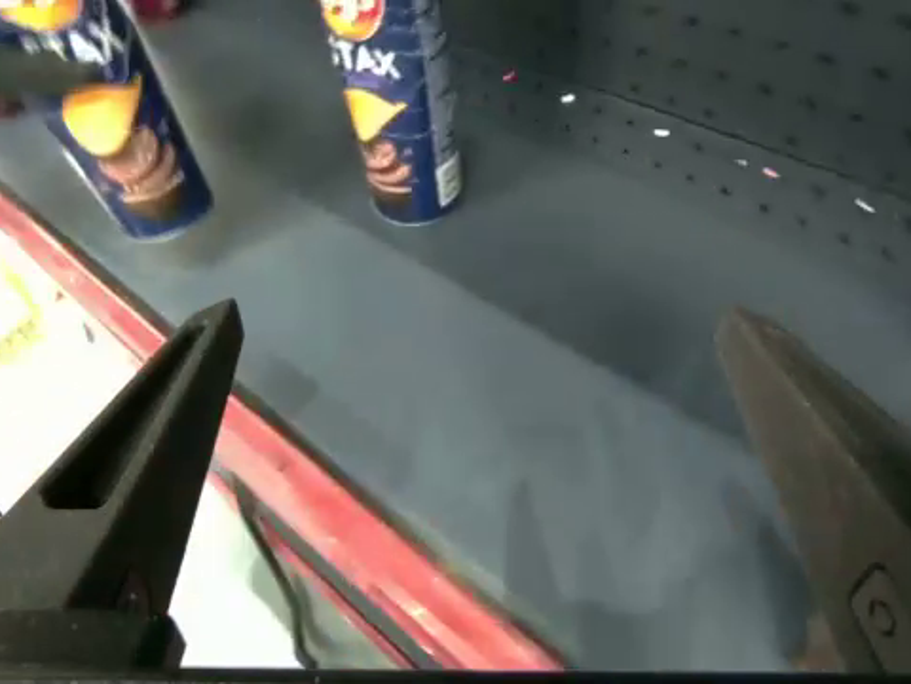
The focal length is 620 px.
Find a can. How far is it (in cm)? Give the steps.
Position in the image: (114, 126)
Edge pixels: (51, 130), (147, 58)
Apparent span = sqrt((147 - 51)^2 + (130 - 58)^2) = 120 px
Real span: about 6.7 cm
Distance from the camera = focal length * real span / apparent span = 620 * 6.7 / 120 = 34.6 cm
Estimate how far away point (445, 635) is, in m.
0.298
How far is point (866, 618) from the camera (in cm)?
8.0
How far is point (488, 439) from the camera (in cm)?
35.0
